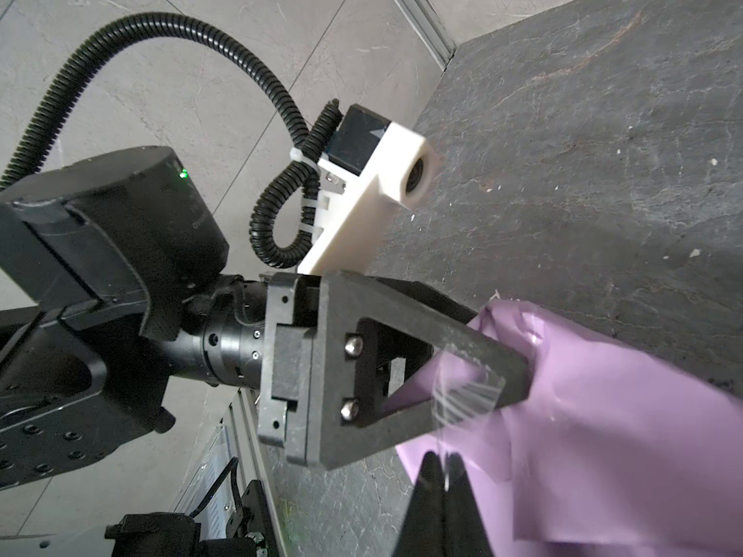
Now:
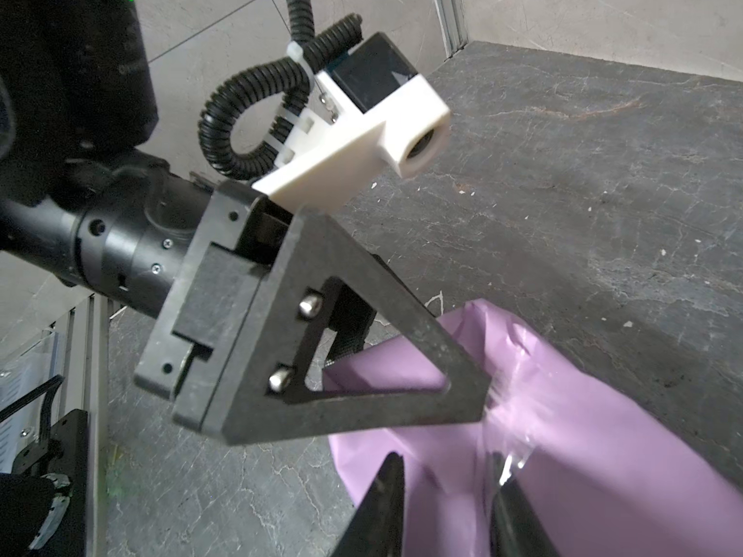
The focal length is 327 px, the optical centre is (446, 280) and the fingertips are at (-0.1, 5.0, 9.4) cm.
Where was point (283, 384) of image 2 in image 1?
[352, 413]
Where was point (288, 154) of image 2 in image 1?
[318, 232]
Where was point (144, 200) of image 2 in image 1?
[234, 309]
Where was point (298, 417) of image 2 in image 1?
[371, 436]
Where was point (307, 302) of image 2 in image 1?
[349, 345]
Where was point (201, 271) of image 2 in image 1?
[277, 347]
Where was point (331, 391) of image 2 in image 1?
[392, 409]
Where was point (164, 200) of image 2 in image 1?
[246, 303]
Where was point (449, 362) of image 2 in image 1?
[479, 355]
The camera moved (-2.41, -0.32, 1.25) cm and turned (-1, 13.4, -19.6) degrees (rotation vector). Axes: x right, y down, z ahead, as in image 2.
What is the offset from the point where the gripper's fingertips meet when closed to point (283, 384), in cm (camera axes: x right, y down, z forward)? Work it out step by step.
Match in image 1: (352, 413)
Lens distortion: small, but non-square pixels can throw off triangulation
Estimated depth: about 9.4 cm
Right of the camera: about -4.7 cm
Down from the camera: about 2.8 cm
From the fingertips = (right, down, depth) - fingertips = (-4.7, 2.8, 9.4) - (-0.1, 5.0, 9.4) = (-4.6, -2.2, 0.0) cm
Between the fingers? no
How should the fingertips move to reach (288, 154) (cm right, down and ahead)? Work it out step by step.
Match in image 1: (318, 232)
Lens distortion: small
Corrected for the turn = (318, 232) rotated by (1, -13.4, 19.6) degrees = (249, 160)
Disparity in x = 249 - 288 = -39 px
Pixels from centre = 249 - 446 = -197 px
Depth = (focal length * move right - pixels from centre * move ahead) / disparity = (327 * (-2.41) - (-197) * 1.25) / (-39) = (-788.07 - (-246.25)) / (-39) = -541.82 / (-39) = 13.9 cm
Right of the camera: about -6.7 cm
Down from the camera: about -5.0 cm
From the fingertips = (right, down, depth) - fingertips = (-6.7, -5.0, 13.9) - (-0.1, 5.0, 9.4) = (-6.6, -10.0, 4.5) cm
Between the fingers? no
